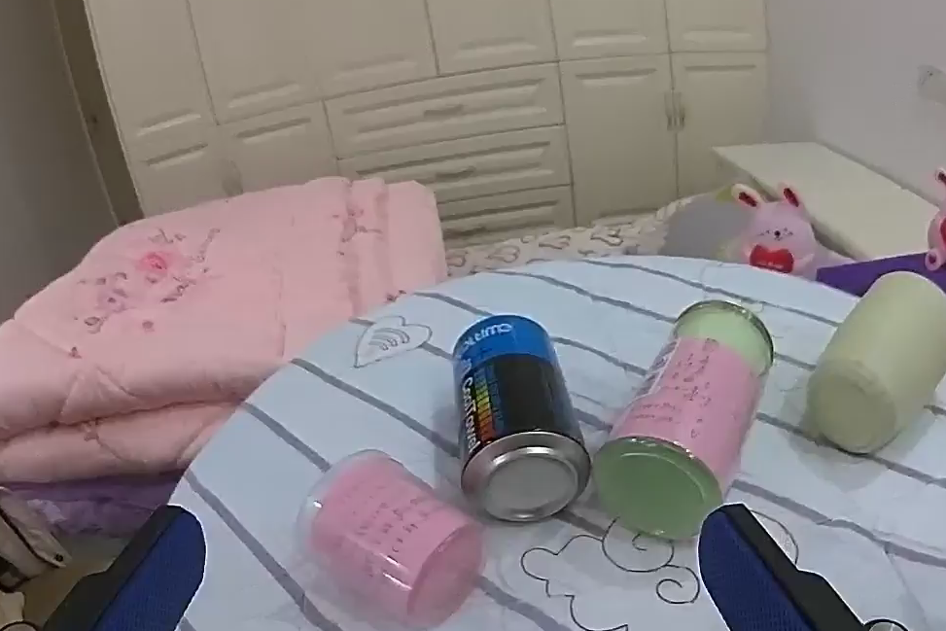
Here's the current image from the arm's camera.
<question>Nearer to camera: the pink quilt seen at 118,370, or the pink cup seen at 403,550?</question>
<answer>the pink cup</answer>
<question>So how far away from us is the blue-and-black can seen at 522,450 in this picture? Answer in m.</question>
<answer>approx. 0.275m</answer>
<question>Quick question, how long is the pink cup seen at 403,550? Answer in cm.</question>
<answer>approx. 8.5cm</answer>
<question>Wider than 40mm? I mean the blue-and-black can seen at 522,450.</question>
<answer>yes</answer>
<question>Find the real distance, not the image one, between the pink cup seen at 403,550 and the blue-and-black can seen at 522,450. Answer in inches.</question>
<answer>approx. 2.9in</answer>
